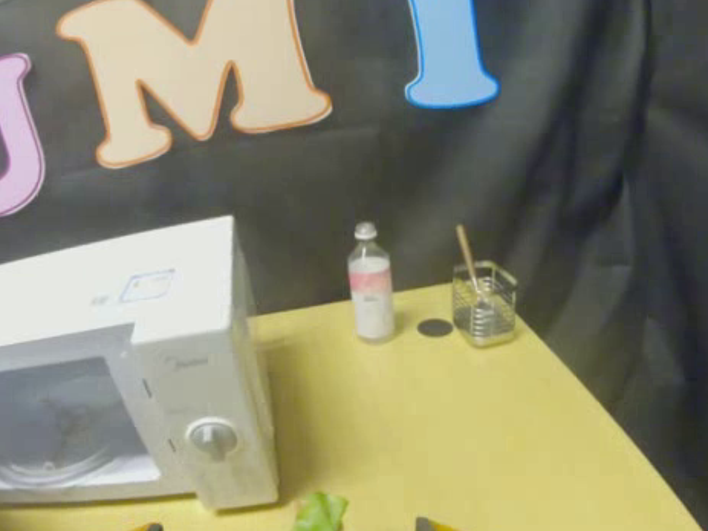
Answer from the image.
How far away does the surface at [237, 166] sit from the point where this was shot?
approx. 28.3 inches
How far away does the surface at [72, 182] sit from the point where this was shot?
approx. 26.6 inches
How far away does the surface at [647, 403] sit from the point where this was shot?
approx. 37.1 inches
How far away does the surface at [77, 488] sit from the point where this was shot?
approx. 16.5 inches
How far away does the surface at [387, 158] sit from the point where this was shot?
approx. 30.0 inches
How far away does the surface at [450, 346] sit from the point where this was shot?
approx. 27.9 inches
